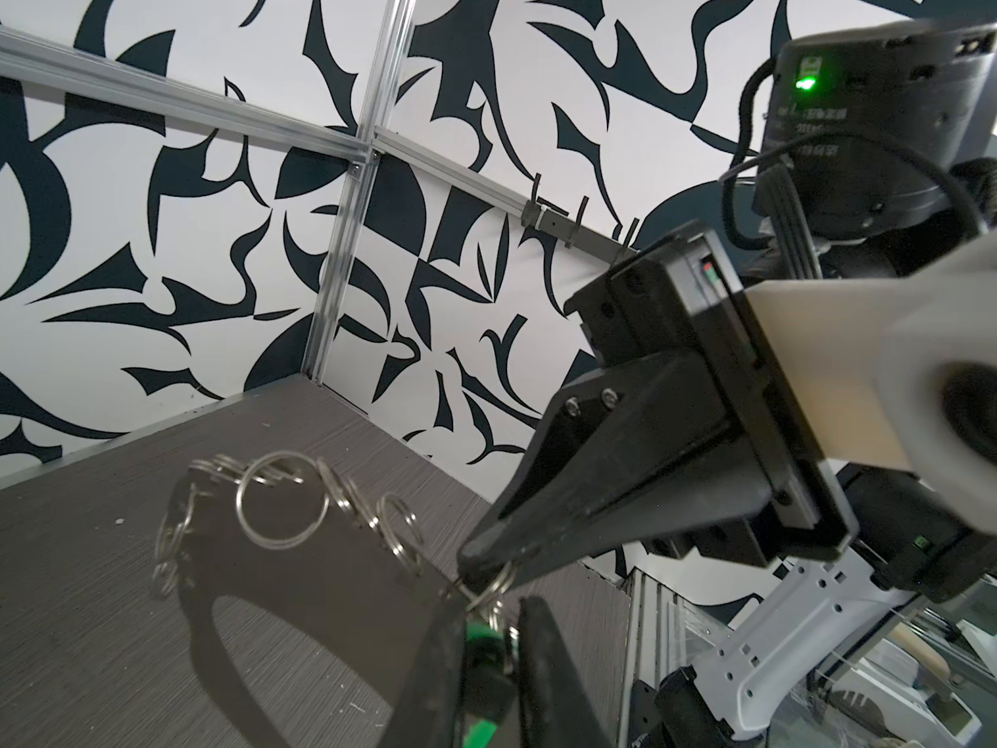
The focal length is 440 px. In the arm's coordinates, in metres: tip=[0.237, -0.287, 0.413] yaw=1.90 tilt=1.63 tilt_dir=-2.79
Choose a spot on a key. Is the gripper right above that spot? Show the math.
Key: at (483, 678)
Spot straight below the gripper: (485, 628)
Gap right in the image ~ 0.001 m
Gap up in the image ~ -0.009 m
Image right, in the arm's axes = (cos(yaw), sin(yaw)) = (cos(1.90), sin(1.90)) = (-0.323, 0.946)
Image up, in the arm's axes = (-sin(yaw), cos(yaw)) = (-0.946, -0.323)
Move = gap right * image right + gap up * image up = 0.001 * (-0.323, 0.946) + (-0.009) * (-0.946, -0.323) = (0.008, 0.004) m
Target = tip + move = (0.237, -0.287) + (0.008, 0.004) = (0.245, -0.283) m
Length of the move = sqrt(0.008**2 + 0.004**2) = 0.009 m
Lined up (within 0.02 m)? 0.009 < 0.02, so yes
